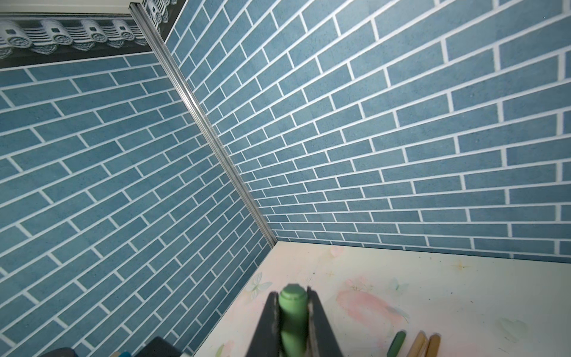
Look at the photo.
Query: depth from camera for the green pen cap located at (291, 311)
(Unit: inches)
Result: approximately 3.2 in
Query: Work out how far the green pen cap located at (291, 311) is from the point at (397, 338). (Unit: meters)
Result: approximately 0.468 m
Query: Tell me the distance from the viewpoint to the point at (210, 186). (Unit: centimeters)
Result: approximately 78.2 cm
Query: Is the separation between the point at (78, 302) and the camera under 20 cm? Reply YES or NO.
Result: NO
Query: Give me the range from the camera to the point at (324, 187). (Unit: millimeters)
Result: approximately 639 mm
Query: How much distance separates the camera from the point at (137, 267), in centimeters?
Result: approximately 58.7 cm
